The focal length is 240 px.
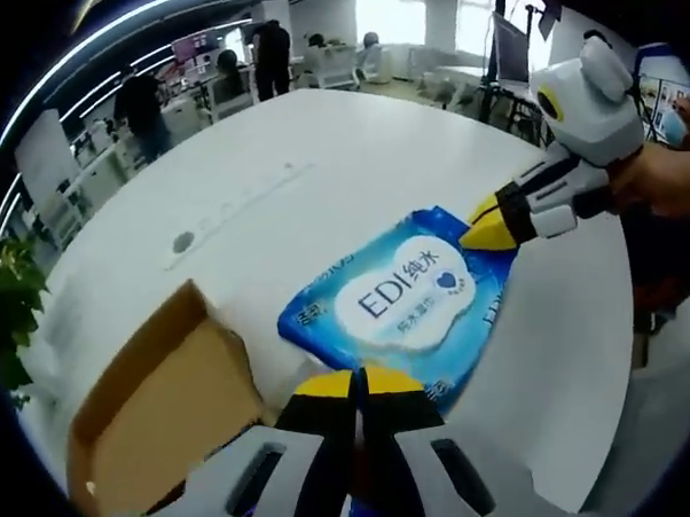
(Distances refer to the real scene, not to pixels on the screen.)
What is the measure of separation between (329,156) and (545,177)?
1.111 ft

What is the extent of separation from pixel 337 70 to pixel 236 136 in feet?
8.045

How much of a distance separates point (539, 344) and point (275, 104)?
3.015 ft

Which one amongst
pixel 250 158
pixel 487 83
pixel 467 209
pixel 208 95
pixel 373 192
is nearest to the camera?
pixel 467 209

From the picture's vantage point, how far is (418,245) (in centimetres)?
18.7

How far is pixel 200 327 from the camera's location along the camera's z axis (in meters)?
0.198

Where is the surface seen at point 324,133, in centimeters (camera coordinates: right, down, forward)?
(-4.5, -26.4, 46.4)

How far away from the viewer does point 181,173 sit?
452mm

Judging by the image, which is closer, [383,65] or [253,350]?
[253,350]

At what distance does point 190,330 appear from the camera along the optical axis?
0.194 meters

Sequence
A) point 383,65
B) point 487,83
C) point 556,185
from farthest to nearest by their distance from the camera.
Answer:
point 383,65, point 487,83, point 556,185

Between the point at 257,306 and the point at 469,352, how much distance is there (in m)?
0.191

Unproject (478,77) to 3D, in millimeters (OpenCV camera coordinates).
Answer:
(997, -1406, 1257)

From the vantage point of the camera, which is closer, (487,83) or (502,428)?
(502,428)

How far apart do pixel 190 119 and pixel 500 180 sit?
113.57 inches

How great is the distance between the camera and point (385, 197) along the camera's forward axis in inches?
12.12

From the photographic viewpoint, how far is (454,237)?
18.8 centimetres

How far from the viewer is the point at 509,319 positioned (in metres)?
0.187

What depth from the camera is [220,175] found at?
1.320 feet

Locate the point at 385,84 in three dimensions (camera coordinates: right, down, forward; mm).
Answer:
(692, -3198, 3560)

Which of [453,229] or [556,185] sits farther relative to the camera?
[453,229]

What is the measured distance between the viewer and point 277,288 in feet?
0.774

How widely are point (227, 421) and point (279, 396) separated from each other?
0.053 m
